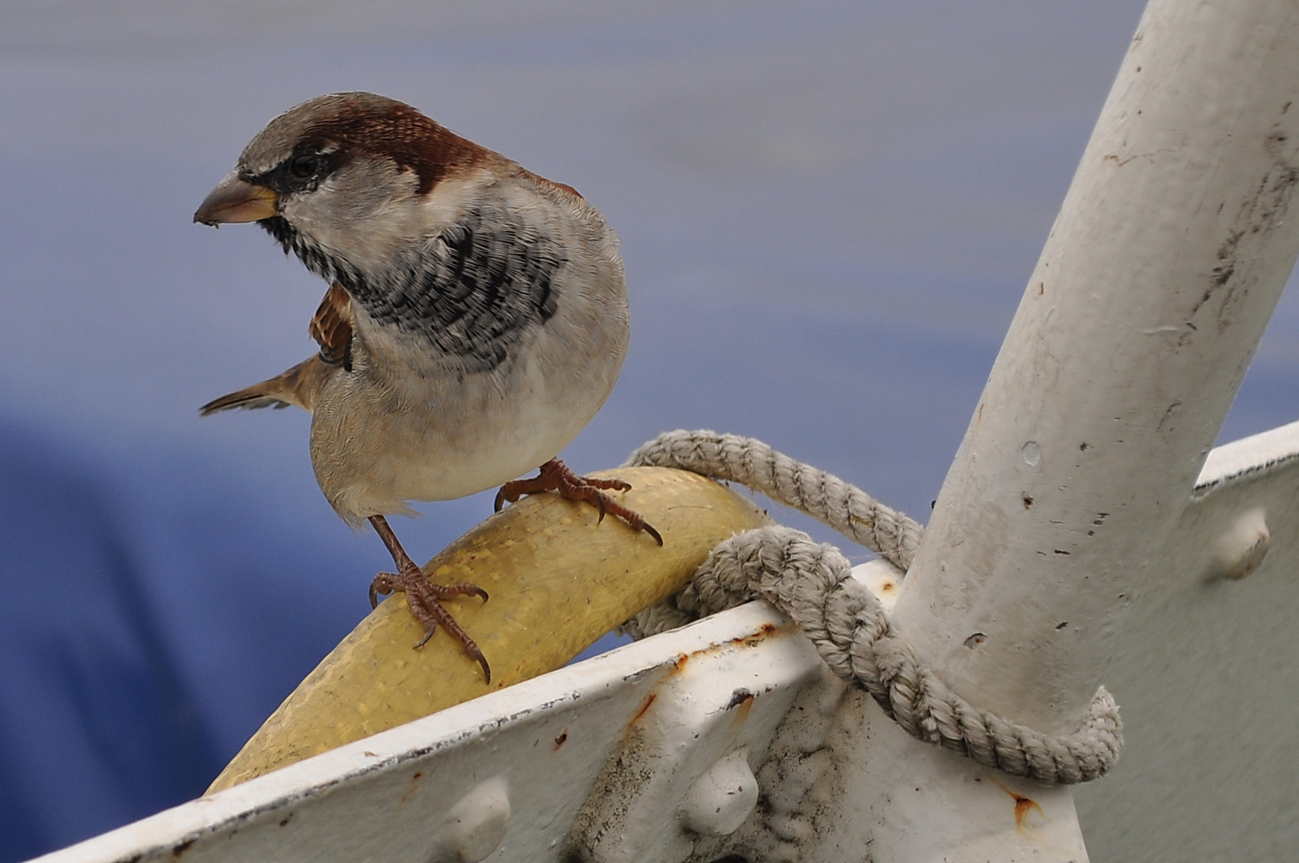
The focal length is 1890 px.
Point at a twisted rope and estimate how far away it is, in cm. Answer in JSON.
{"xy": [854, 607], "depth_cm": 37.0}
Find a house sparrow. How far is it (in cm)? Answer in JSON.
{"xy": [433, 316], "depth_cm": 38.9}
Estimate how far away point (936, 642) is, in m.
0.363
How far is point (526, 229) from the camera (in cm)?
39.2
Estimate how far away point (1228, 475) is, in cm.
42.3
